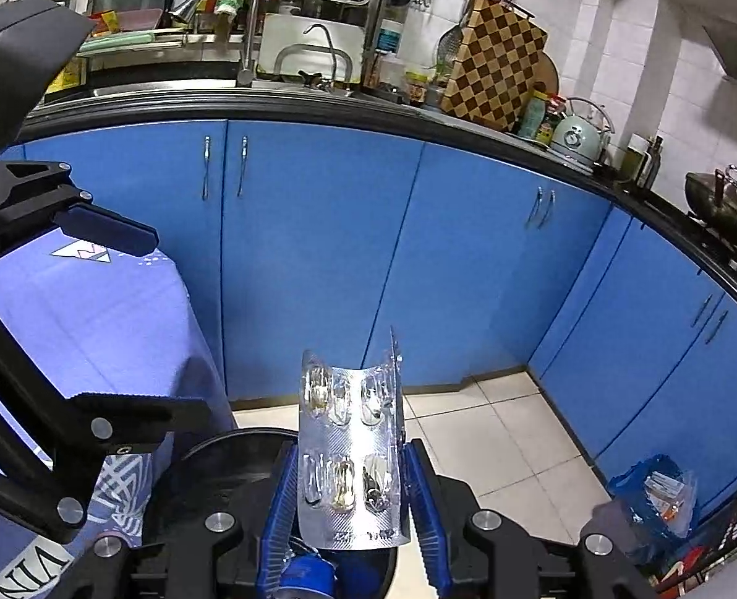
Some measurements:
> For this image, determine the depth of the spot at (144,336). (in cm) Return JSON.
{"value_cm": 31.8}
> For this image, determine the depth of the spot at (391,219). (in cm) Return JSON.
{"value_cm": 78.5}
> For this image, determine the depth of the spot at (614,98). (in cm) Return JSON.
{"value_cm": 115.3}
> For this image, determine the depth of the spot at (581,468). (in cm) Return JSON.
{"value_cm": 104.6}
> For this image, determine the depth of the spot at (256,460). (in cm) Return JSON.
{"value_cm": 35.9}
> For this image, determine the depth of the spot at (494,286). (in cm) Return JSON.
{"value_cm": 101.6}
